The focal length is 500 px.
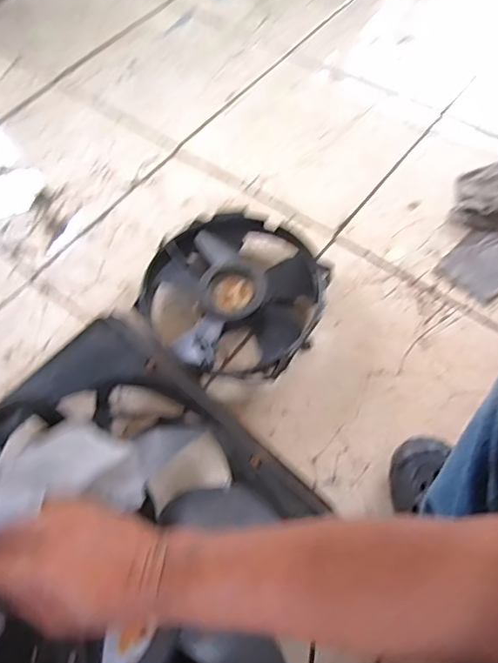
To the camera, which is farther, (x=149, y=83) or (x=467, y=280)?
(x=149, y=83)

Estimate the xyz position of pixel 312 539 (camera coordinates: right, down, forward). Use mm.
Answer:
(38, 126, 310)

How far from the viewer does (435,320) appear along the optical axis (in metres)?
0.832

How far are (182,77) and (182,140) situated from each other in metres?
0.184

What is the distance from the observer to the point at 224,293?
825 mm

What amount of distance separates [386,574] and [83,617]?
19.2 cm

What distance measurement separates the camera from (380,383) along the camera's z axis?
0.784 metres

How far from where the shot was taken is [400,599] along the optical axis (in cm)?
28.3

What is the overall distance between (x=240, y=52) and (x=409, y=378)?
0.840 metres

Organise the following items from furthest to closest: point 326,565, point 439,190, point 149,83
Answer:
point 149,83, point 439,190, point 326,565

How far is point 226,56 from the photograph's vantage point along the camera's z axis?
113.1 cm

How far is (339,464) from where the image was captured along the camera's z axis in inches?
28.89

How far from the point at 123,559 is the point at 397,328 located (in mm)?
611

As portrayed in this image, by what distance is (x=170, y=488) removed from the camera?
2.388 ft

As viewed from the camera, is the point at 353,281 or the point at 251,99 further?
the point at 251,99

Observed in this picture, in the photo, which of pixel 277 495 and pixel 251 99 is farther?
pixel 251 99

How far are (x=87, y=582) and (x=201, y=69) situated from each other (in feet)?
3.590

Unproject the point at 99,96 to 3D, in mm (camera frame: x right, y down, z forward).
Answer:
(-329, -519, 1077)

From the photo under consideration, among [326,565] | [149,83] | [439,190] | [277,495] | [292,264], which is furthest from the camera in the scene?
[149,83]

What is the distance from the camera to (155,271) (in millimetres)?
830

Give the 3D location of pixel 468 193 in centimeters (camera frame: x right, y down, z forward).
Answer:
(40.9, -25.7, 92.7)

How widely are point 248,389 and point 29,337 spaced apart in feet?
1.280

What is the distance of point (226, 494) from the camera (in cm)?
66.4
